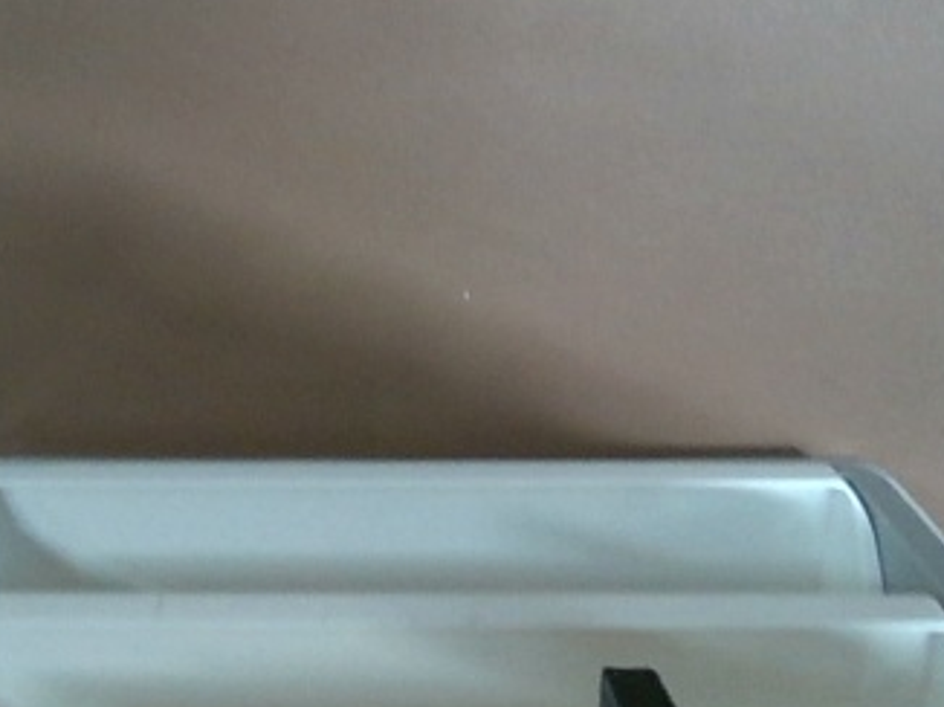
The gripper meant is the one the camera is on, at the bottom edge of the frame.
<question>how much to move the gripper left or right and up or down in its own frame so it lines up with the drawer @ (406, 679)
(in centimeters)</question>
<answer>It's 2.4 cm right and 3.8 cm down.</answer>
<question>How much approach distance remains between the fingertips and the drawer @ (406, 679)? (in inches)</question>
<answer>I'd say 3.4 in.</answer>
